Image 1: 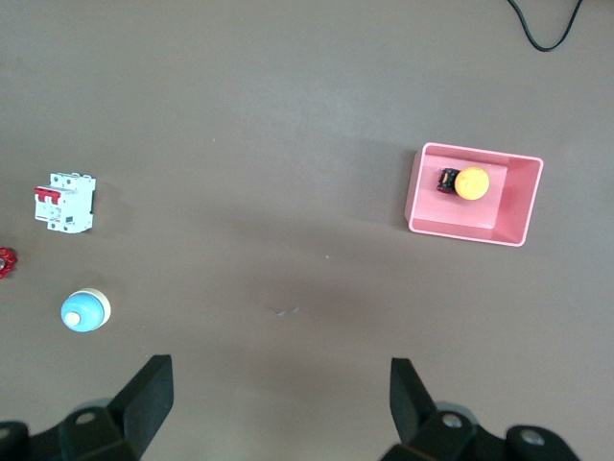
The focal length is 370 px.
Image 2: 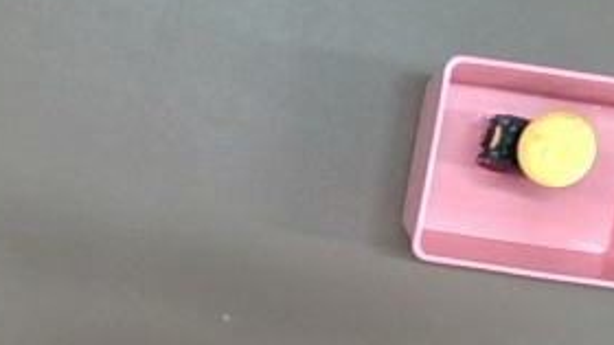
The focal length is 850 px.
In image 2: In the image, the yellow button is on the right.
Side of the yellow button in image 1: right.
